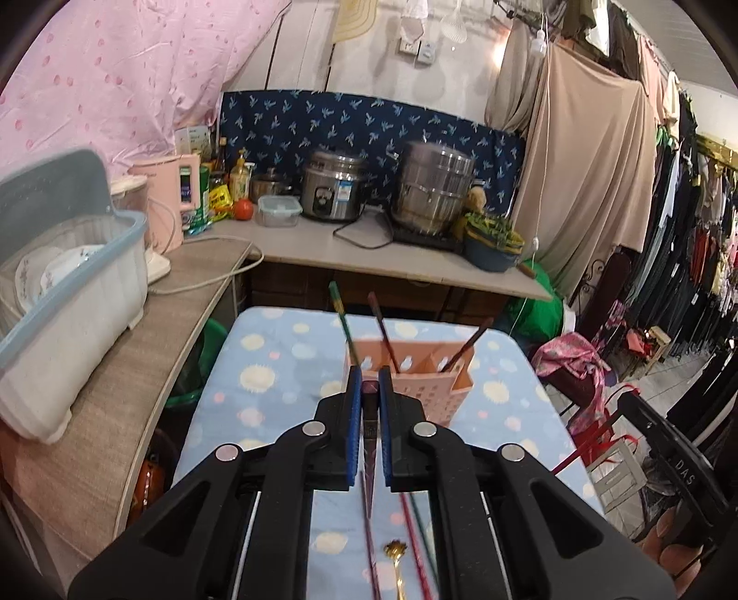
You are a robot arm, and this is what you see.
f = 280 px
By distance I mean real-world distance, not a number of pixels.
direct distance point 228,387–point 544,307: 1.181 metres
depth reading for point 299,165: 1.163 metres
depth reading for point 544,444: 0.403 metres
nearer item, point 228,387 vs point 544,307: Point 228,387
